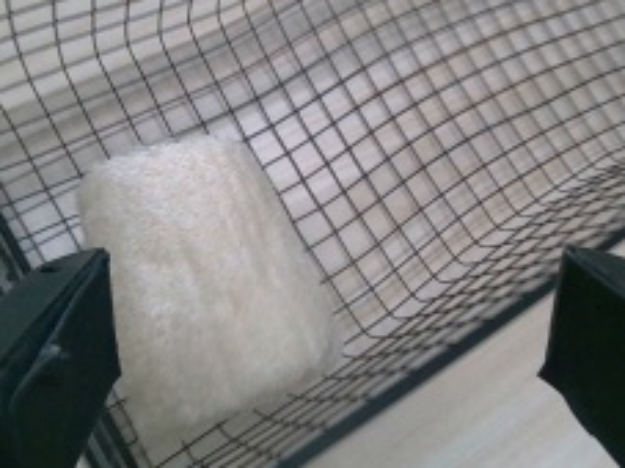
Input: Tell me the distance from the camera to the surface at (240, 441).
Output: It's about 20.3cm away.
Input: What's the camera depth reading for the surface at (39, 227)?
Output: 20.3cm from the camera.
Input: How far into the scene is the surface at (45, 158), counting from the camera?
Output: It's 20.9cm away.
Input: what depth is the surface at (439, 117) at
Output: That's 27.1cm.
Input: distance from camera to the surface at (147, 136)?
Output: Maybe 22.4cm.
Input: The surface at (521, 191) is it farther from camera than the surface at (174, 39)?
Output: yes
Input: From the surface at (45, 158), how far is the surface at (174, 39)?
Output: It's about 7.1cm.
